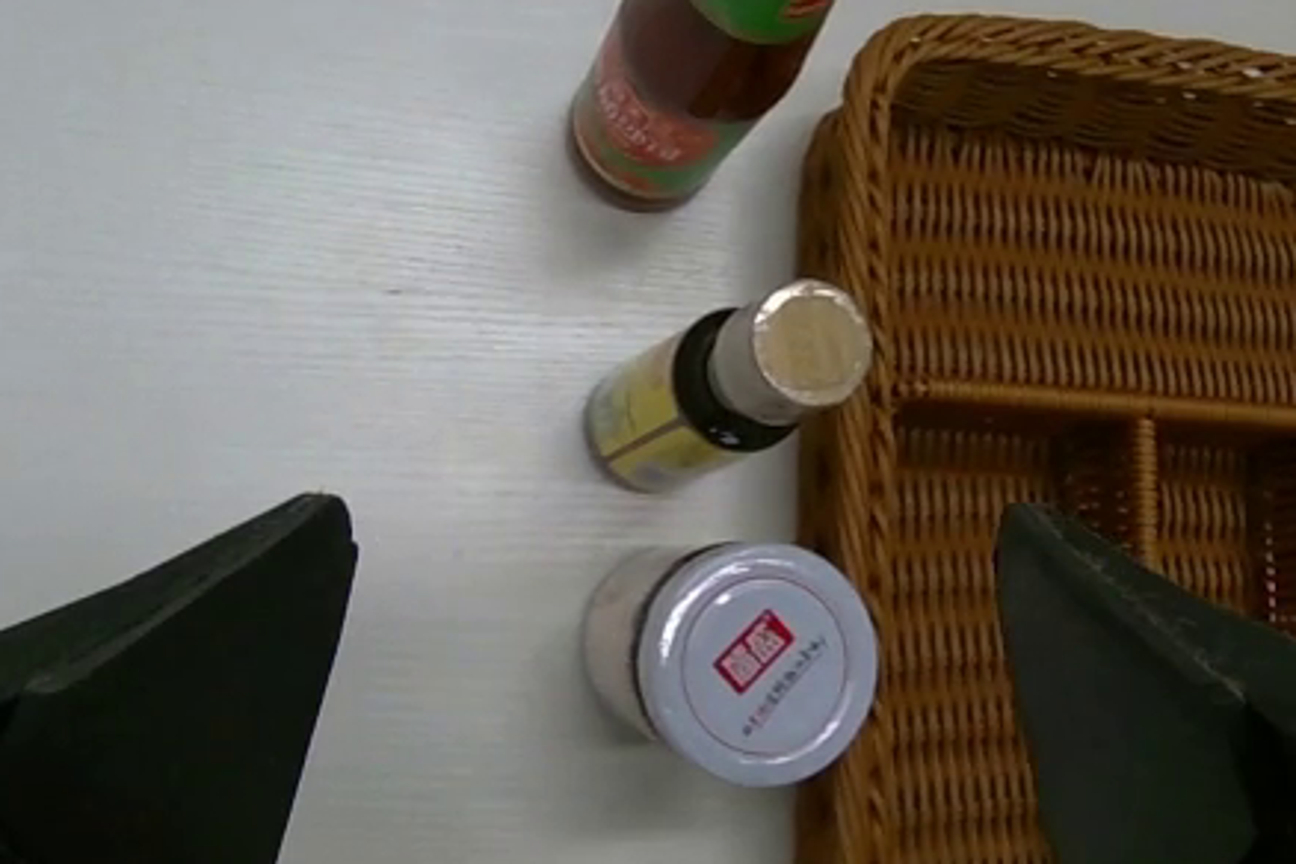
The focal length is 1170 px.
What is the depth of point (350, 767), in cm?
34.8
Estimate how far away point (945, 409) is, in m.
0.369
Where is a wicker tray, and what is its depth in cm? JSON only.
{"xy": [1226, 303], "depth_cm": 45.6}
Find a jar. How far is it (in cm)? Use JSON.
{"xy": [735, 649], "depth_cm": 29.0}
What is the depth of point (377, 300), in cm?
37.0
